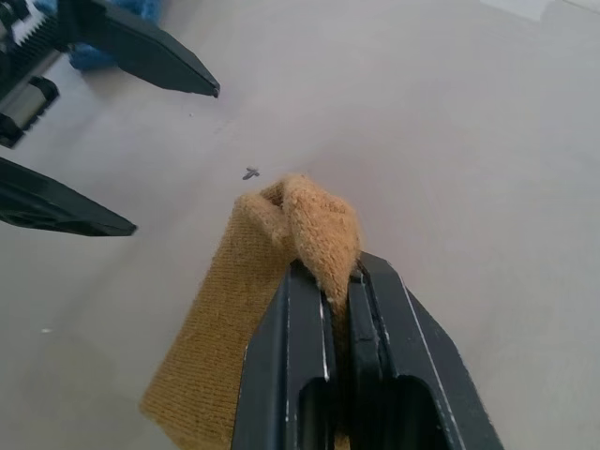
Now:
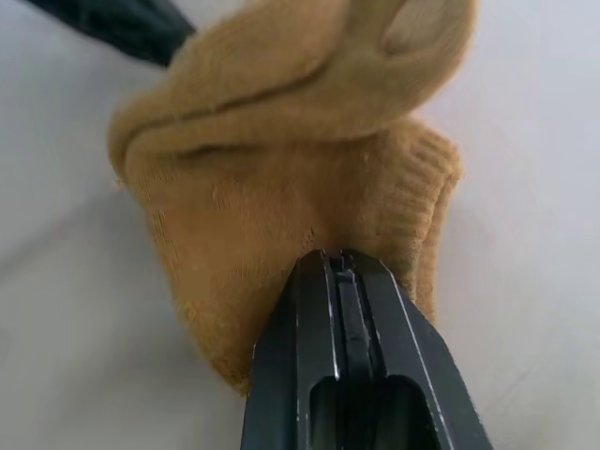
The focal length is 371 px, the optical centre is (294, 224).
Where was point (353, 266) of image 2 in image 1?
on the gripper
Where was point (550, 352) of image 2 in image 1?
[511, 342]
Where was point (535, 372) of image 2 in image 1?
[501, 358]
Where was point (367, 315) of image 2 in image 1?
on the gripper
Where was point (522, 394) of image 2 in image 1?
[493, 374]
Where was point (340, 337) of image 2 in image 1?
on the gripper
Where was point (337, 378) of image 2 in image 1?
on the gripper
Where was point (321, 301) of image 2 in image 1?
on the gripper
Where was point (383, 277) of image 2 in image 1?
on the gripper
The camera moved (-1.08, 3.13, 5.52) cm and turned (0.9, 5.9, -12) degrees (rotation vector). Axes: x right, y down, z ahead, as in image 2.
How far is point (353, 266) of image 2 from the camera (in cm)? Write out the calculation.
Match in image 1: it moves with the camera, so can't triangulate
Depth ≈ 8.7 cm
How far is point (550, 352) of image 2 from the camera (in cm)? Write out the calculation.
Match in image 1: (511, 342)
Lens distortion: small
Without the rotation = (511, 342) rotated by (-0.9, -5.9, 12) degrees = (436, 379)
Parallax in x = 436 - 550 = -114 px
Pixels from centre = 436 - 294 = 142 px
Depth = (focal length × move right - pixels from centre × move ahead) / parallax = (371 × (-1.08) - 142 × 5.52) / (-114) = (-400.68 - 783.84) / (-114) = -1184.52 / (-114) = 10.4 cm
